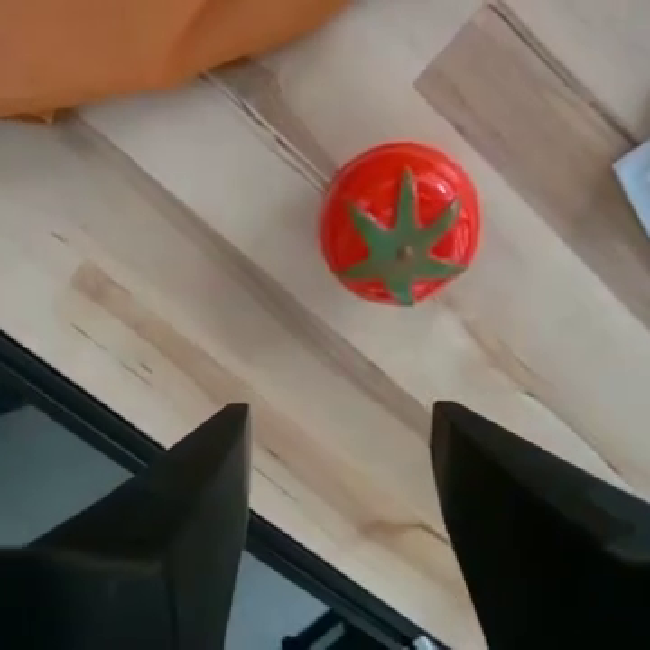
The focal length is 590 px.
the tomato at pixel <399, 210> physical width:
2 inches
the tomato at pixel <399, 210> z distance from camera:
7 inches
